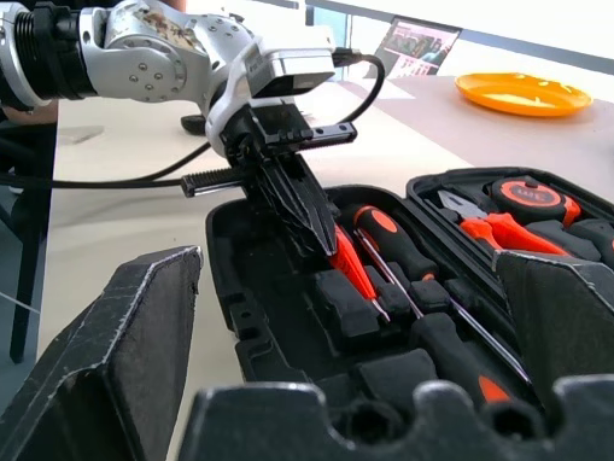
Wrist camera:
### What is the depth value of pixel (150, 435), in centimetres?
Approximately 6.8 centimetres.

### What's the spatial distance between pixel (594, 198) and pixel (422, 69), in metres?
Best guess: 0.757 metres.

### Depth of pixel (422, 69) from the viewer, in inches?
It's roughly 40.9 inches from the lens.

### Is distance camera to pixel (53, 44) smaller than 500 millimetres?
Yes.

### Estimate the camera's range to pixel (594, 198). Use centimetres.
I'd say 35.5 centimetres.

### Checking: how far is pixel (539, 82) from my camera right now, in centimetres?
I'd say 73.2 centimetres.

